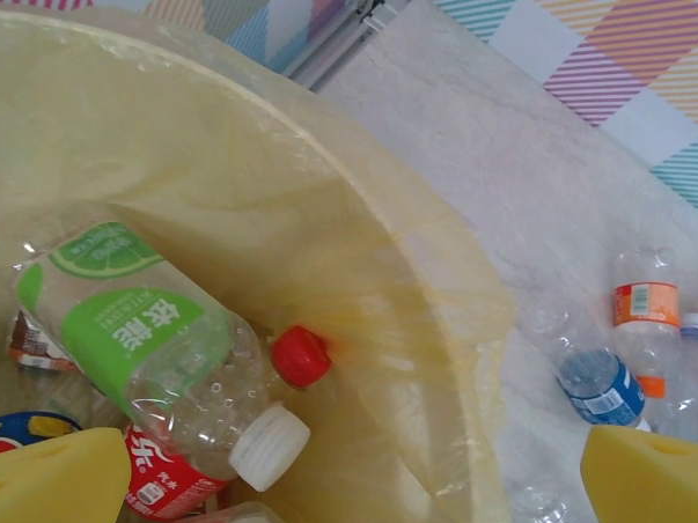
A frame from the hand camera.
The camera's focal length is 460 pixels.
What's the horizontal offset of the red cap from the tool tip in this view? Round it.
Around 1 inch to the left.
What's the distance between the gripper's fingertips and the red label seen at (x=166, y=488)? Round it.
Looks like 6 inches.
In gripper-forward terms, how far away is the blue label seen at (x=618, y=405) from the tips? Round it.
About 10 inches along the axis.
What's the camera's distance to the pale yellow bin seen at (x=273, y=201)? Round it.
The depth is 7 inches.
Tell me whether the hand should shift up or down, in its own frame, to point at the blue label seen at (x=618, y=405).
For pointing at the blue label seen at (x=618, y=405), the required vertical shift in the gripper's frame is down.
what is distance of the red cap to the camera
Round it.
Maybe 9 inches.
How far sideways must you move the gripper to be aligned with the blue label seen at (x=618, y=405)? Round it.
For the blue label seen at (x=618, y=405): 10 inches to the right.
